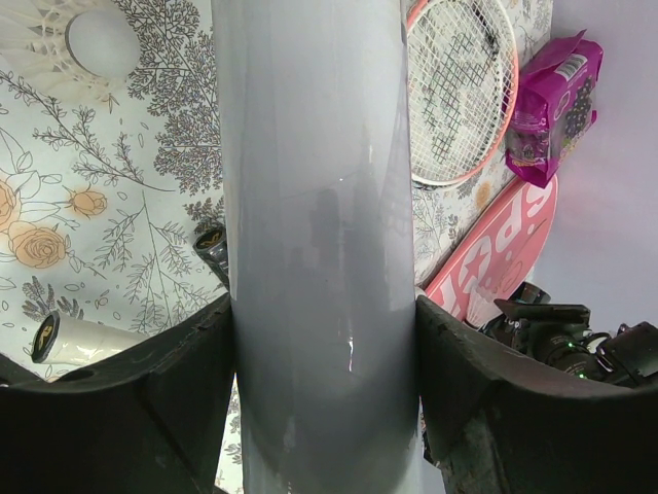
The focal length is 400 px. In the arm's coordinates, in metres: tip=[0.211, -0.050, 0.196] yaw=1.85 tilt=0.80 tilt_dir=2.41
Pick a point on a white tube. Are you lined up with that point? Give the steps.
White tube: at (312, 71)
Spot straight below the gripper: (325, 302)
Offset right in the image ≈ -0.009 m
Offset up in the image ≈ 0.080 m
Image right, in the arm's axes = (cos(yaw), sin(yaw)) = (cos(1.85), sin(1.85)) = (-0.276, 0.961)
Image up, in the arm's axes = (-sin(yaw), cos(yaw)) = (-0.961, -0.276)
Move = offset right × image right + offset up × image up = -0.009 × (-0.276, 0.961) + 0.080 × (-0.961, -0.276) = (-0.074, -0.031) m
Goal = tip + move = (0.211, -0.050) + (-0.074, -0.031) = (0.137, -0.081) m
Length of the move = √((-0.074)² + (-0.031)²) = 0.080 m
Lined up (within 0.02 m)? 0.080 ≥ 0.02, so no
